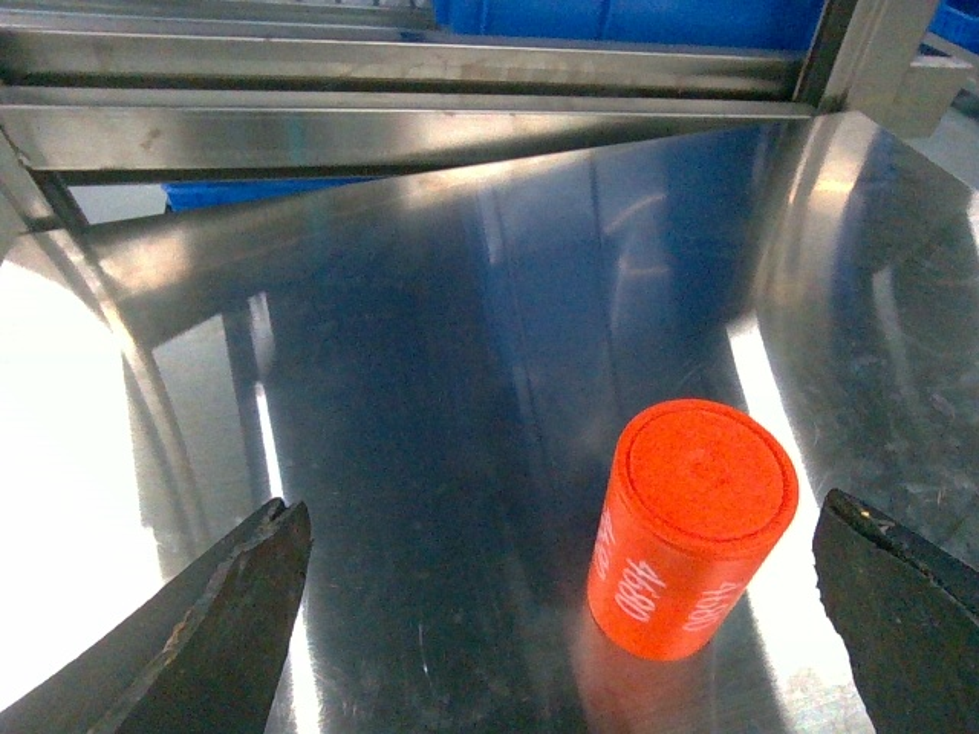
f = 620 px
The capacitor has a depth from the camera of 15.1 cm.
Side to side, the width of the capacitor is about 4.2 cm.
